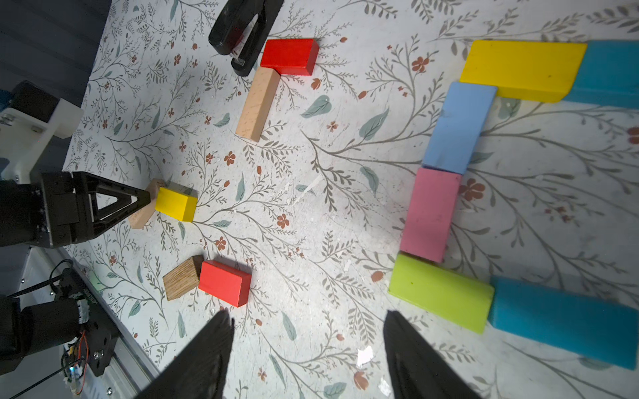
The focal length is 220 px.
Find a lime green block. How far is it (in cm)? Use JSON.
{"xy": [456, 297], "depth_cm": 15.1}
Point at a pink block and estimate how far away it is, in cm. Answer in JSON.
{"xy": [436, 189], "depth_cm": 16.3}
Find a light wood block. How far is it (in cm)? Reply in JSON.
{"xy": [263, 90], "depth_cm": 24.4}
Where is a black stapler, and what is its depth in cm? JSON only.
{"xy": [225, 22], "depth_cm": 23.6}
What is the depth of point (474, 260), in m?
0.161
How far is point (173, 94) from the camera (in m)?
0.337
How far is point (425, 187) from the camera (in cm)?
16.6
